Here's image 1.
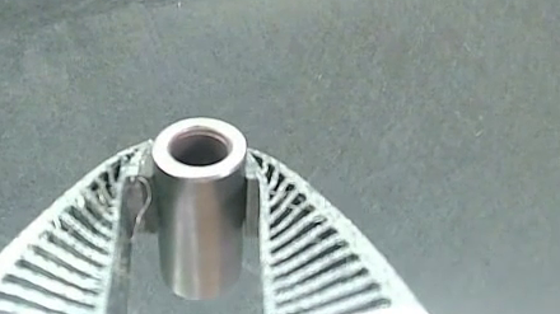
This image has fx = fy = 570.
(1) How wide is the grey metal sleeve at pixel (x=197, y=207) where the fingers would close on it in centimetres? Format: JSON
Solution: {"answer_cm": 1.9}
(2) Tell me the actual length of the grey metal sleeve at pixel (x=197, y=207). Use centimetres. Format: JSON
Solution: {"answer_cm": 4.3}
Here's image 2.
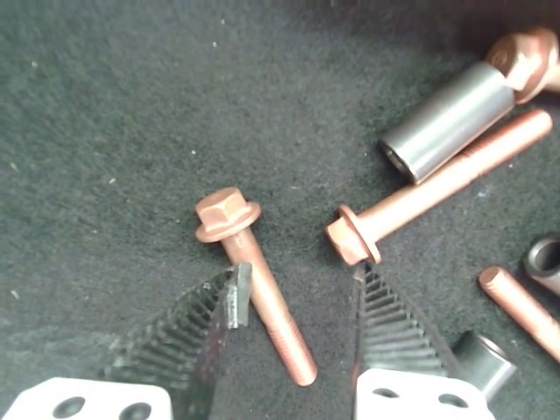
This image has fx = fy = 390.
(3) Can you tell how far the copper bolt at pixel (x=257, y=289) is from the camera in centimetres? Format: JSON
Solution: {"answer_cm": 12.4}
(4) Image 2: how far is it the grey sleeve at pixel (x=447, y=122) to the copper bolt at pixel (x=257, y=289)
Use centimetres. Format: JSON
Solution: {"answer_cm": 7.3}
